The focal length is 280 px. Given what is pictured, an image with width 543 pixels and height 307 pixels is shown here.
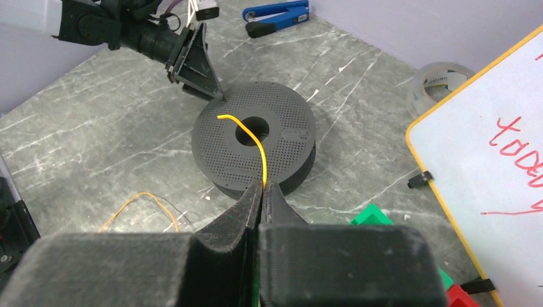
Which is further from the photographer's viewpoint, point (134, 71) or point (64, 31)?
point (134, 71)

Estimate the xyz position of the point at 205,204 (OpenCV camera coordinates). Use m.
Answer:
(-0.119, 0.089, 0.467)

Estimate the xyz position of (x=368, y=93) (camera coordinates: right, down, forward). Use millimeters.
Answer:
(174, -111, 524)

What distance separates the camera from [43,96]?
0.643m

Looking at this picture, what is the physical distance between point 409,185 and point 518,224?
5.38 inches

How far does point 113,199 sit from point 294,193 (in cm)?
32.5

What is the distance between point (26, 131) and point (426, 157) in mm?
795

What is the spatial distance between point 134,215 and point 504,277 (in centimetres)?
54.1

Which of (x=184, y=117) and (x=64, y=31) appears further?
(x=184, y=117)

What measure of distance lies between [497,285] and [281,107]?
0.372 m

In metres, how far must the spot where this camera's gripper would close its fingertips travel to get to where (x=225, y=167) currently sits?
0.278

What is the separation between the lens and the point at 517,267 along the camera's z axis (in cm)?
31.9

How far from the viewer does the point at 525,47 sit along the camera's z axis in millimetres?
317

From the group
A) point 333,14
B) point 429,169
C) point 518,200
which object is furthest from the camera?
point 333,14

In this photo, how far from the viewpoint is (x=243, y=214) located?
94mm

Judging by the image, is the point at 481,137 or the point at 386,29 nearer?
the point at 481,137

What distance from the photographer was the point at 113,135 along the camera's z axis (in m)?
0.561

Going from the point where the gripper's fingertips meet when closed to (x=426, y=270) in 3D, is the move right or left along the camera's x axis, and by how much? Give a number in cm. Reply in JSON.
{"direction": "right", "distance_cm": 2.2}

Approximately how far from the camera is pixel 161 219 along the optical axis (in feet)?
1.527

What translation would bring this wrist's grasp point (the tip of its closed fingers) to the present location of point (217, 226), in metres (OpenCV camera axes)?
(-0.012, 0.004, -0.065)

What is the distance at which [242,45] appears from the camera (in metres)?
0.629

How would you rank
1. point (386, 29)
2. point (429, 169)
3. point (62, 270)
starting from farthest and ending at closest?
1. point (386, 29)
2. point (429, 169)
3. point (62, 270)

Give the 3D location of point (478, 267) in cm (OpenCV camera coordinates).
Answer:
(25.9, 14.8, 35.2)

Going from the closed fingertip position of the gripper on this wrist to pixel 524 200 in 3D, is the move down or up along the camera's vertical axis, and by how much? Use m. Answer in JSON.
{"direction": "down", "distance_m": 0.037}

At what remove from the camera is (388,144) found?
1.550 feet

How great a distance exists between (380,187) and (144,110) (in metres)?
0.485

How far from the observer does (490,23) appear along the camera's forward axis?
1.316ft
